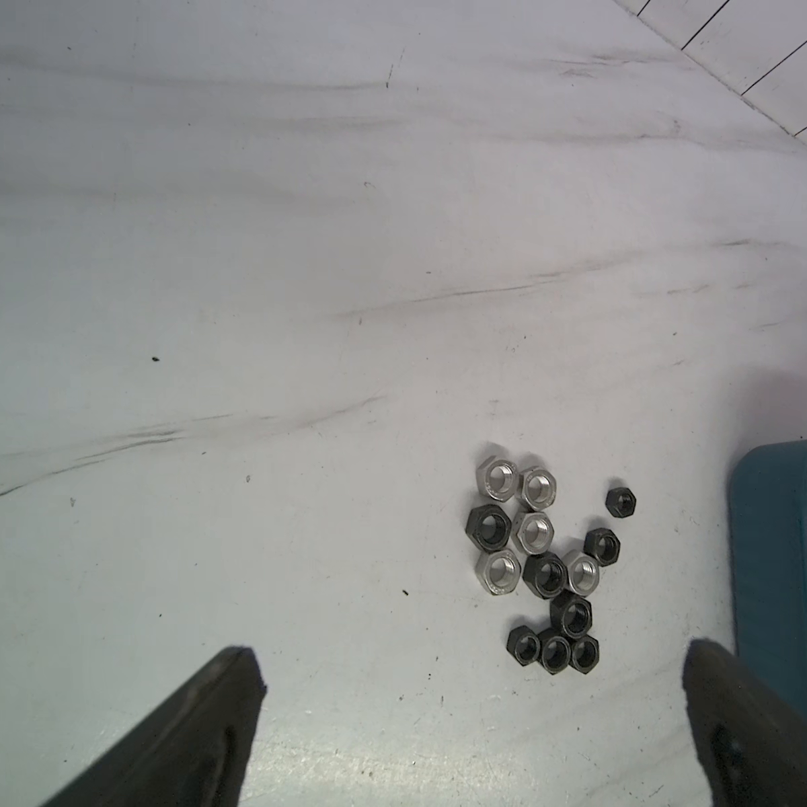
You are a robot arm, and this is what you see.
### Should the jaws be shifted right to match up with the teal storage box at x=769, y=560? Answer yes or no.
Yes

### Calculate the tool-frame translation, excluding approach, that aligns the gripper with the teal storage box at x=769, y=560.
Right: 21.9 centimetres, down: 14.4 centimetres

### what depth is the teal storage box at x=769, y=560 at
31.4 centimetres

